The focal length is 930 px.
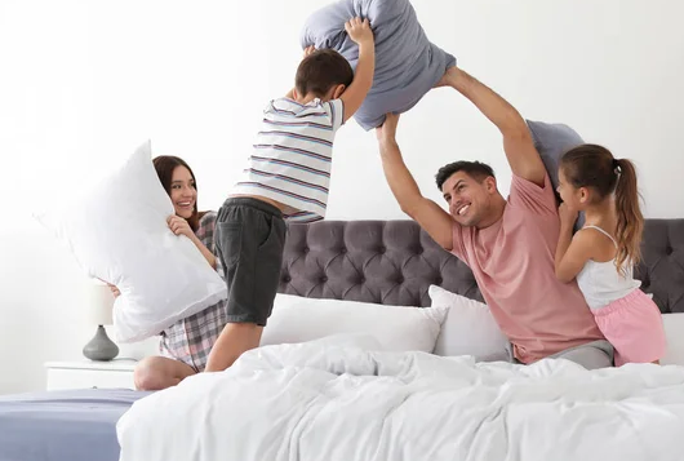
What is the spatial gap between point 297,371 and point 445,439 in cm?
46

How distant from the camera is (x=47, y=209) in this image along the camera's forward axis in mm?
3223

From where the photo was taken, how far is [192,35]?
4426mm

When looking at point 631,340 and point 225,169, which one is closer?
point 631,340

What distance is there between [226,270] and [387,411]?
1.07 m

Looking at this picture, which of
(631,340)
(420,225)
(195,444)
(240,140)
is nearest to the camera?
(195,444)

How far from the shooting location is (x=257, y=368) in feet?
6.99

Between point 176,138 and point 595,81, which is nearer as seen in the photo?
point 595,81

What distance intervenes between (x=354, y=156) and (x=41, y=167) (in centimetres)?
169

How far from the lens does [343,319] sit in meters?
3.42

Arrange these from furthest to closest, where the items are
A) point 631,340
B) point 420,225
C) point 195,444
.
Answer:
point 420,225 > point 631,340 > point 195,444

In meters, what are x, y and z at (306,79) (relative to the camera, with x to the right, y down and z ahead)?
(-0.11, -0.45, 2.76)

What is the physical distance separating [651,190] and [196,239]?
67.8 inches

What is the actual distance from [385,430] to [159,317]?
5.00ft

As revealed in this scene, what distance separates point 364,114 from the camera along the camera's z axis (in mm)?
3177

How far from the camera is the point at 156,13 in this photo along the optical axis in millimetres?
4503

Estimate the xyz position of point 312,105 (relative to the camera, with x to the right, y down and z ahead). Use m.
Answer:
(-0.08, -0.36, 2.69)

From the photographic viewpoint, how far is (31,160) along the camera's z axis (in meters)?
4.70

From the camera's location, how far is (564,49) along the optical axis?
3.70m

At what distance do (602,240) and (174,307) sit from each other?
137 centimetres

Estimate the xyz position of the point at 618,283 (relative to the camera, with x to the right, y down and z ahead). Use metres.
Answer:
(0.84, 0.16, 2.82)

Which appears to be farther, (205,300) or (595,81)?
(595,81)

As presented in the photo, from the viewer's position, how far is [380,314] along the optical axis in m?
3.43
